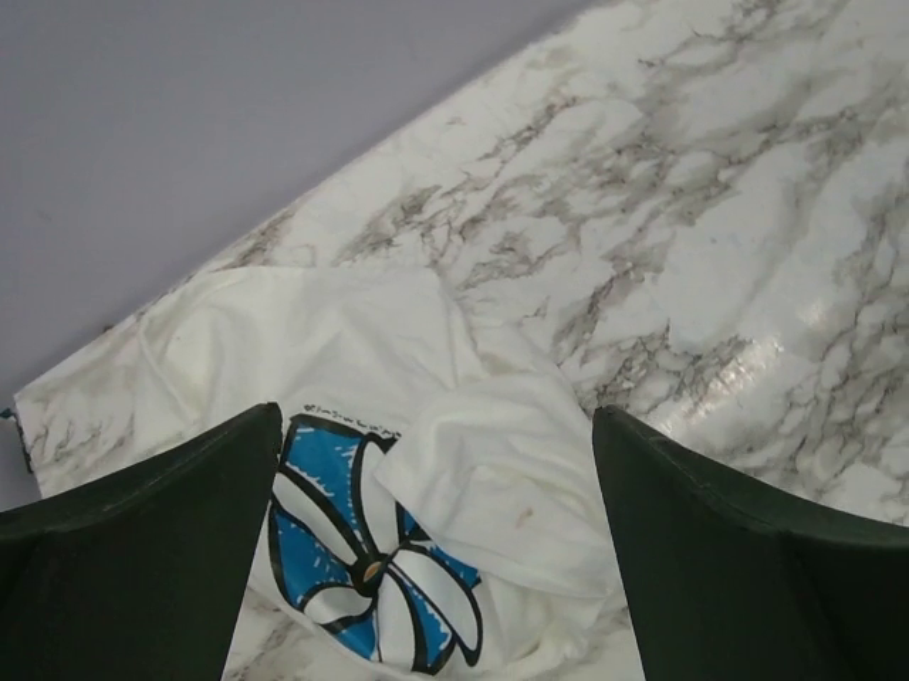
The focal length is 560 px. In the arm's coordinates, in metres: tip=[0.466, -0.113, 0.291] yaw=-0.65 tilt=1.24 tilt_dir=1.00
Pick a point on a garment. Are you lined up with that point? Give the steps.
Garment: at (433, 538)
Where the gripper would land if lowered vertically: (517, 489)
Gap right in the picture ≈ -0.052 m
Gap up in the picture ≈ -0.026 m
Picture right, in the arm's axes = (cos(yaw), sin(yaw)) = (cos(-0.65), sin(-0.65)) = (0.796, -0.605)
Picture up, in the arm's axes = (-sin(yaw), cos(yaw)) = (0.605, 0.796)
Move = gap right * picture right + gap up * picture up = -0.052 * (0.796, -0.605) + (-0.026) * (0.605, 0.796) = (-0.057, 0.011) m
New position = tip + move = (0.466, -0.113) + (-0.057, 0.011) = (0.409, -0.102) m
Distance to move = sqrt((-0.057)^2 + 0.011^2) = 0.058 m
Lined up (within 0.02 m)? 0.058 >= 0.02, so no
